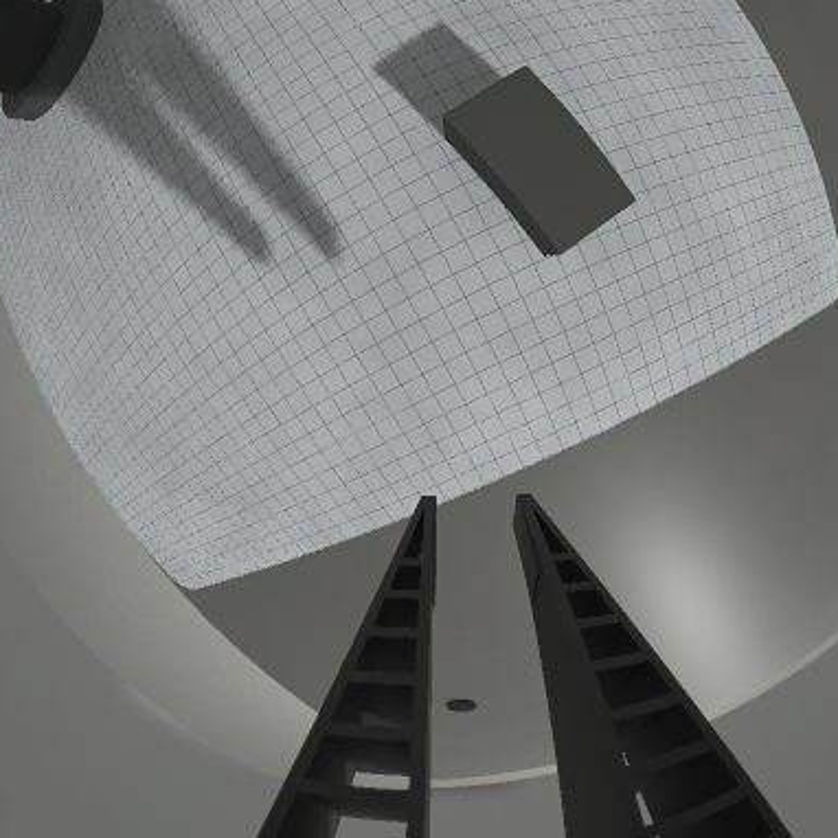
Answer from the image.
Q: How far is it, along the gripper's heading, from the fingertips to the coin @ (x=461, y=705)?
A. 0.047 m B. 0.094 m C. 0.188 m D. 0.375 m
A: A. 0.047 m
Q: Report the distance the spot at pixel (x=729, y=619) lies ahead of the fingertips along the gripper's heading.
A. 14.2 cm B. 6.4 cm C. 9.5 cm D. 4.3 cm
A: D. 4.3 cm
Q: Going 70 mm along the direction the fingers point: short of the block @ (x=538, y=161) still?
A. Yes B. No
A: B. No
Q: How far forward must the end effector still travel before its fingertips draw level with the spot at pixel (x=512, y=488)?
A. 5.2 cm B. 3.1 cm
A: A. 5.2 cm
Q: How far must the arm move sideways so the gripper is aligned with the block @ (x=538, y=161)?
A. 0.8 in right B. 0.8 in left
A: A. 0.8 in right
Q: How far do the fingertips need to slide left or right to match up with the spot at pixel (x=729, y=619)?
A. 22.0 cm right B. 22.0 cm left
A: A. 22.0 cm right
